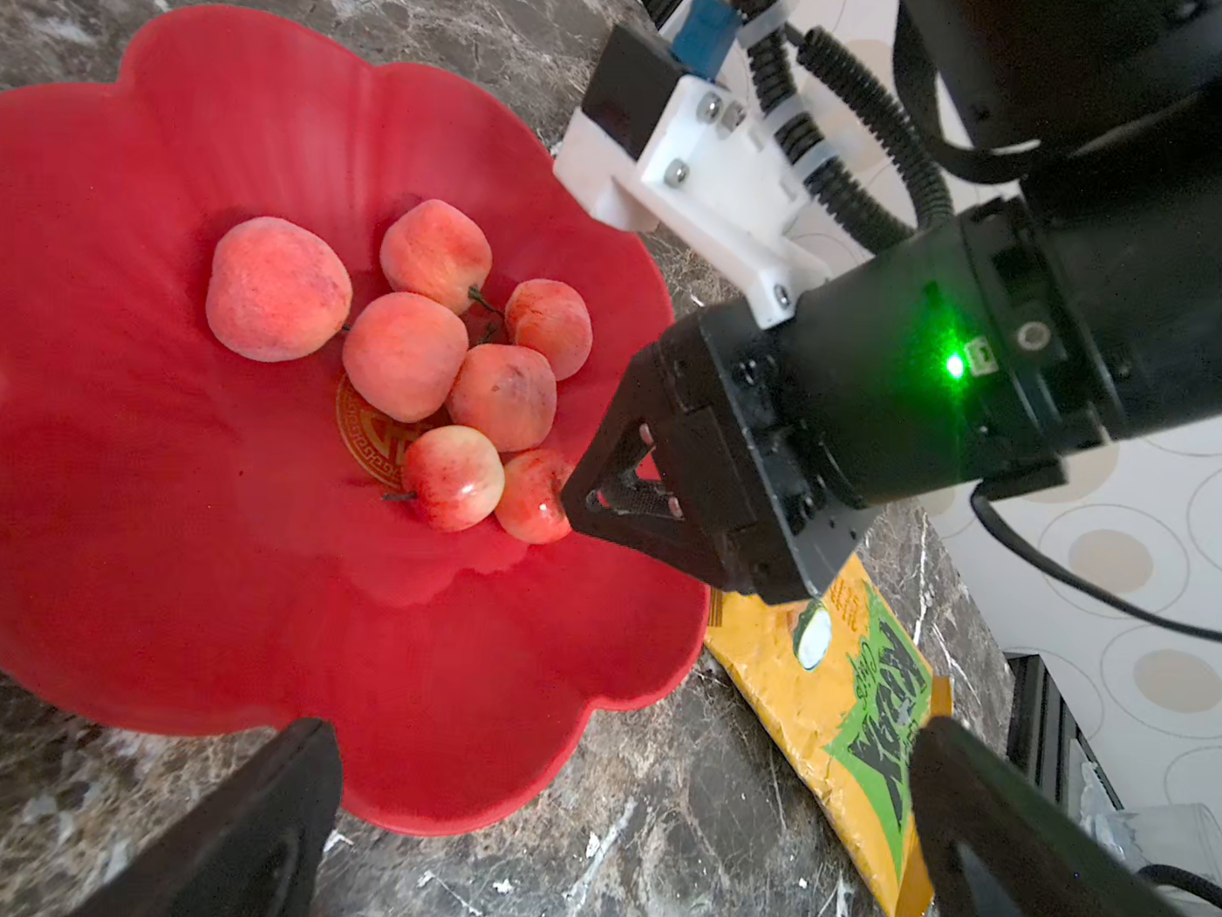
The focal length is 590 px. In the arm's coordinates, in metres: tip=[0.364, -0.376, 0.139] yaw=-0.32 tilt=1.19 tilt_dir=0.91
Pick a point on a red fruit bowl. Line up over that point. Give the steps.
Red fruit bowl: pixel (185, 572)
Going straight down, the gripper lands at: (424, 781)
Error right in the image ≈ -0.062 m
Error up in the image ≈ 0.042 m
Image right, in the arm's axes = (cos(yaw), sin(yaw)) = (cos(-0.32), sin(-0.32)) = (0.949, -0.315)
Image up, in the arm's axes = (-sin(yaw), cos(yaw)) = (0.315, 0.949)
Move = error right × image right + error up × image up = -0.062 × (0.949, -0.315) + 0.042 × (0.315, 0.949) = (-0.046, 0.059) m
Target = tip + move = (0.364, -0.376) + (-0.046, 0.059) = (0.318, -0.317) m
Distance to move = √((-0.046)² + 0.059²) = 0.075 m
Lined up to begin with (within 0.02 m)? 0.075 ≥ 0.02, so no
